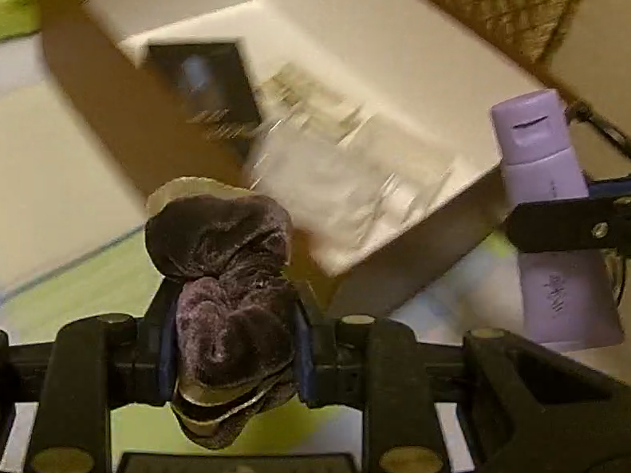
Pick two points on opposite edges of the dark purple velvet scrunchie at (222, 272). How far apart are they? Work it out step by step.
True size ~ 5.8 cm
Edges: (211, 191), (247, 424)
Size in pixels = sqrt((247 - 211)**2 + (424 - 191)**2) = 236 px
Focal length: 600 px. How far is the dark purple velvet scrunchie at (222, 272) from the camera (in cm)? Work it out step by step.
Distance = focal length * true size / size in pixels = 600 * 5.8 / 236 = 14.7 cm
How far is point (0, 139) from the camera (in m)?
0.43
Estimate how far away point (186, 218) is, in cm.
14.7
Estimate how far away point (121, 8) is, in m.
0.51
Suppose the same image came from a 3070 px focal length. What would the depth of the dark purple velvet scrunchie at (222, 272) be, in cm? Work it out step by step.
Distance = focal length * true size / size in pixels = 3070 * 5.8 / 236 = 75.4 cm
